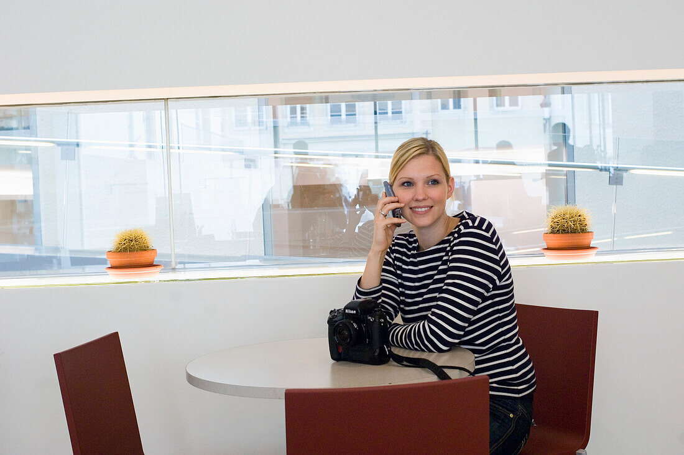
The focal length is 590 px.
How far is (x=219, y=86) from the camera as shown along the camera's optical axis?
3.00 metres

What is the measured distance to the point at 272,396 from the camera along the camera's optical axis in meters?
1.59

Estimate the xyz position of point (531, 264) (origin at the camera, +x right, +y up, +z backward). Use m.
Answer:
(0.98, -0.19, -3.05)

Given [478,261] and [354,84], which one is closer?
[478,261]

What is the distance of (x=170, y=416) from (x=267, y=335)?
0.65 m

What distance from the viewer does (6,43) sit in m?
2.98

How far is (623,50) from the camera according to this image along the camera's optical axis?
118 inches

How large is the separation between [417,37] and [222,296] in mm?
1639

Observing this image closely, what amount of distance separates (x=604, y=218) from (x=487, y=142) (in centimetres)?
78

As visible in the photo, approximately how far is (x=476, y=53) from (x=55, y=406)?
2.78 m

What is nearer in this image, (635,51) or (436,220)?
(436,220)

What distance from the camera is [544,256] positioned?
128 inches

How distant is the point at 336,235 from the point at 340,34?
1.07 meters

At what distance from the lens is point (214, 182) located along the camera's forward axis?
3285 millimetres

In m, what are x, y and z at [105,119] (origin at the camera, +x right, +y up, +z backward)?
(-1.33, 0.61, -3.30)

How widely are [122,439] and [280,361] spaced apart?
611 mm

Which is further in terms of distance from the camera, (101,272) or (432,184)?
(101,272)

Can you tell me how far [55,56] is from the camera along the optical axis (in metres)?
2.98

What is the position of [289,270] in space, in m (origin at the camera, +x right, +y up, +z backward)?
(-0.29, -0.23, -3.22)

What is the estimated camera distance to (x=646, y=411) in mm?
3023

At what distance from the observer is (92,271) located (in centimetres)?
327
